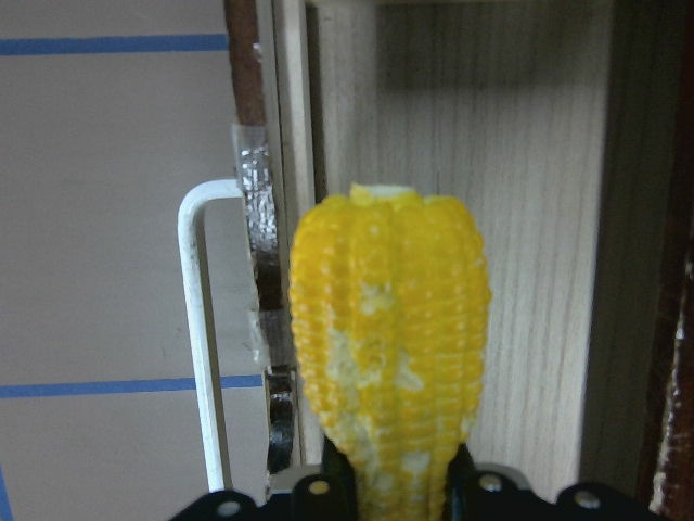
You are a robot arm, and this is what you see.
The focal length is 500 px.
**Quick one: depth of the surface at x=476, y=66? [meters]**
0.212

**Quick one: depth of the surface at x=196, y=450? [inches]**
15.4

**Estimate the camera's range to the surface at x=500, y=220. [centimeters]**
23.0

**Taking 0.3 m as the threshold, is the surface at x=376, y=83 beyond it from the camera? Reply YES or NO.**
NO

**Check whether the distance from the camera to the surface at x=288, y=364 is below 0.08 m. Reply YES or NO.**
NO

